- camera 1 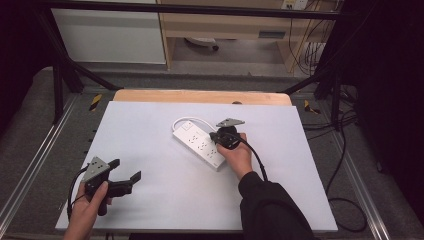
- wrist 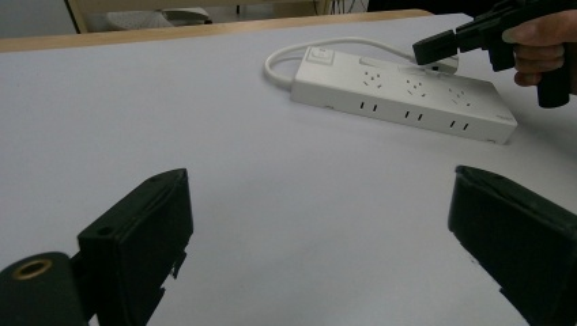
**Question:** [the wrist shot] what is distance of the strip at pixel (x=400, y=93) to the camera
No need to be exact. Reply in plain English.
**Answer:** Roughly 29 cm from the viewpoint.

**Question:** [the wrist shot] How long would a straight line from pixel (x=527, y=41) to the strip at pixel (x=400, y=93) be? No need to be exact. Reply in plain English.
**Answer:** Approximately 11 cm.

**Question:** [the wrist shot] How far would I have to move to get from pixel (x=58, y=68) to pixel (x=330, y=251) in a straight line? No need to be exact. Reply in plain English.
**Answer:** Somewhere around 32 cm.

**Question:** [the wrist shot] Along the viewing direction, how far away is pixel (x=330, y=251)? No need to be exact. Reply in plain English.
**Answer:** Maybe 18 cm.

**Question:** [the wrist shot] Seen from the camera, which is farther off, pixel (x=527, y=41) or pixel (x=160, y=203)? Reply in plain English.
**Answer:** Pixel (x=527, y=41) is further away.

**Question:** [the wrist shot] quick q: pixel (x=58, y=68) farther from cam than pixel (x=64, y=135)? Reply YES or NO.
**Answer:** YES

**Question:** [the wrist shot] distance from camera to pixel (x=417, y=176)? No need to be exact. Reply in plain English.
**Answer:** The camera is 24 cm from pixel (x=417, y=176).

